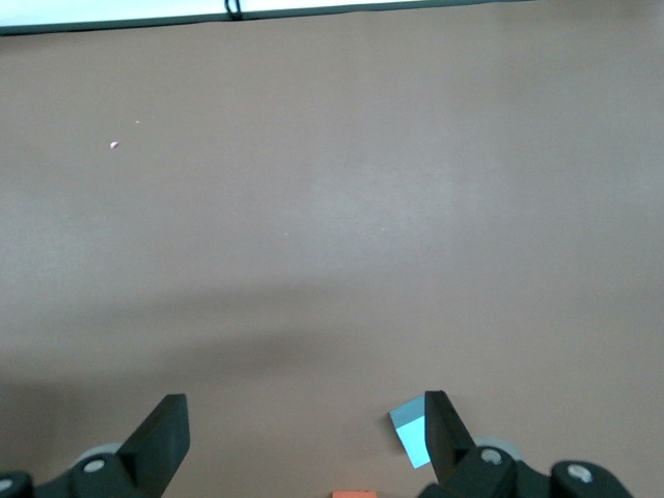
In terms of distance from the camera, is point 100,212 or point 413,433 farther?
point 100,212

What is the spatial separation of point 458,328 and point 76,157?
1.934ft

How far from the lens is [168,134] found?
559 millimetres

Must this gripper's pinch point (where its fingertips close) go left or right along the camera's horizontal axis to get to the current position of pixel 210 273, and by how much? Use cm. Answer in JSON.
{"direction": "left", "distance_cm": 16.4}

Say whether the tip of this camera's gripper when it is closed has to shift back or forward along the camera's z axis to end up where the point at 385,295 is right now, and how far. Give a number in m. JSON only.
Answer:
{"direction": "forward", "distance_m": 0.406}

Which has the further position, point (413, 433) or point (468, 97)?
point (468, 97)

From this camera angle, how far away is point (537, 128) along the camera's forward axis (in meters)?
0.57

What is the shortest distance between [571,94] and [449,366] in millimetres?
427

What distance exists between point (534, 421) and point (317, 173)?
0.48 metres

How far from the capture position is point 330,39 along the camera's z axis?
0.56m

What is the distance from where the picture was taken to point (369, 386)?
0.57 m

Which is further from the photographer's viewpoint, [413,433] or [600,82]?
[600,82]

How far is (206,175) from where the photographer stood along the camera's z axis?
561mm

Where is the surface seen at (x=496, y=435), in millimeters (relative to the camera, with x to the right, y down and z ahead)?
(235, 268, 577)

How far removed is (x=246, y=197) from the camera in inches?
22.17

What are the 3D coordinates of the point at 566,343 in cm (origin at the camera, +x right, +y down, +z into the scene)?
(33.7, 13.5, 57.7)

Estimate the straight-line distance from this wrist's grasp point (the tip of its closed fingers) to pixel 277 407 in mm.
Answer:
443

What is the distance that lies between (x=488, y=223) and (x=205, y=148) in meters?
0.41

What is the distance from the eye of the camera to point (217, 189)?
0.56 meters

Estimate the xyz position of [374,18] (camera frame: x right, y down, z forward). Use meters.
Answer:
(0.056, -0.328, 0.563)

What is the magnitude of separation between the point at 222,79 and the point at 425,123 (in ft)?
0.96

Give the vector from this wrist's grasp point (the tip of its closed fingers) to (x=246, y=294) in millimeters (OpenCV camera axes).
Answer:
(-113, 2, 402)

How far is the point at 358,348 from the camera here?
0.57m

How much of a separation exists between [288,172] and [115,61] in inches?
11.29

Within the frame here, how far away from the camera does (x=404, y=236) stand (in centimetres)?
56.9
